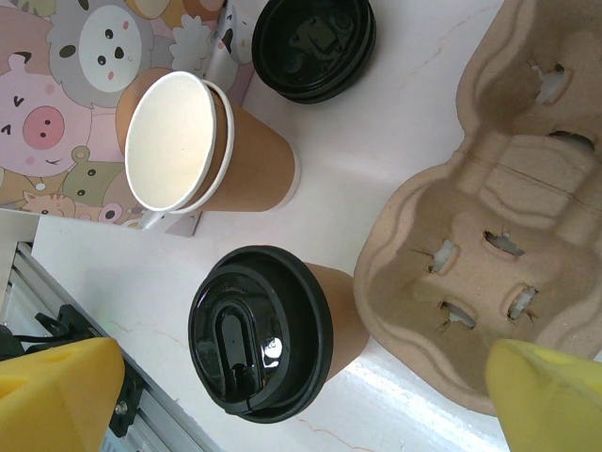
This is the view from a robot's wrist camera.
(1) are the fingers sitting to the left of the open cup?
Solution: nope
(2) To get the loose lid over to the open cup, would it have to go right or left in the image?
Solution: left
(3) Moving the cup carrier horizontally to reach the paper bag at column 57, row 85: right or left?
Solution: left
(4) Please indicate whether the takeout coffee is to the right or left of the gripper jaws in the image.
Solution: left
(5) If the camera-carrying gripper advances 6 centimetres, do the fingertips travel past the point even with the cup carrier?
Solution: nope
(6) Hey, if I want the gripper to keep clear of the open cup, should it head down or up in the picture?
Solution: down
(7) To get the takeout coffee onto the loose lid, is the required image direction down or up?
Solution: up
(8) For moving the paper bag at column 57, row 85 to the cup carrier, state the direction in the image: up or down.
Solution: down
